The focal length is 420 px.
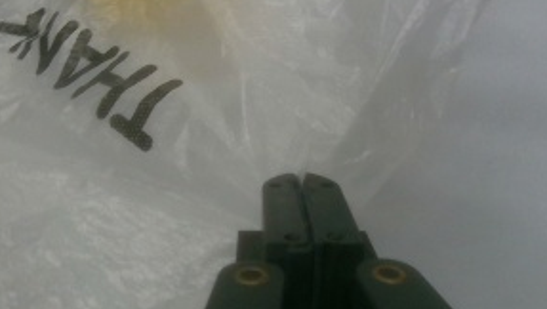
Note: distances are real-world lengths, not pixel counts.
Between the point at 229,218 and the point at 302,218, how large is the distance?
75 millimetres

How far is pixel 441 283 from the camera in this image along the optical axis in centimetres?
13.3

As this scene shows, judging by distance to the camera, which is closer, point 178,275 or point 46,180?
point 178,275

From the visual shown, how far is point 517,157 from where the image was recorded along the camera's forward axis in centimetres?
14.8

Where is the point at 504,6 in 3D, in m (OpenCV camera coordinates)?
(0.099, -0.063, 0.184)

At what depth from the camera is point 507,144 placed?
0.497 feet

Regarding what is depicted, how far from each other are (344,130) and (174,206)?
7.5 cm

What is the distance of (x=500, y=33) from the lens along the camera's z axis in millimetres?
177

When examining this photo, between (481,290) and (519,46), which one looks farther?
(519,46)

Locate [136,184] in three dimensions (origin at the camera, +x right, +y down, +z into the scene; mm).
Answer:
(-58, 12, 171)

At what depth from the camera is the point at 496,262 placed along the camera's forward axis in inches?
5.25

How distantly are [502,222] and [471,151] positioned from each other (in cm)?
2.8

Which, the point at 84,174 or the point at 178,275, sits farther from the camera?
the point at 84,174

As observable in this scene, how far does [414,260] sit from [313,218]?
66mm

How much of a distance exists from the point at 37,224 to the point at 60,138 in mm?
41

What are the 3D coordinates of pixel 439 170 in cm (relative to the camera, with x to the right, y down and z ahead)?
(6.0, 0.6, 15.2)

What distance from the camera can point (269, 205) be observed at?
0.316 feet

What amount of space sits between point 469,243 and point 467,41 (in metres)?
0.088

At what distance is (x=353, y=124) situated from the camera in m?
0.170

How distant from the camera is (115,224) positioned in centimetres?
16.4

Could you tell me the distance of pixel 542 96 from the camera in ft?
0.523
